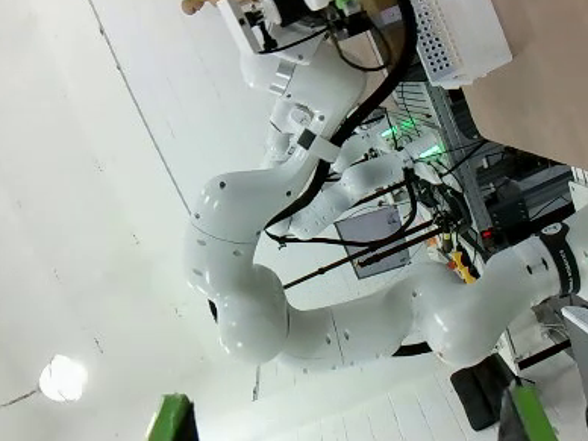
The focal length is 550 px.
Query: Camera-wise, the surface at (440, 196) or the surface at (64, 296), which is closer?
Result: The surface at (440, 196).
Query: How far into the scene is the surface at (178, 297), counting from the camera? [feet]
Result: 15.7 feet.
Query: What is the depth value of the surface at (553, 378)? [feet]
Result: 10.3 feet.
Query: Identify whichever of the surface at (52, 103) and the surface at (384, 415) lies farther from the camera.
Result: The surface at (52, 103).
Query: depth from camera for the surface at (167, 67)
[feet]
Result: 14.0 feet.
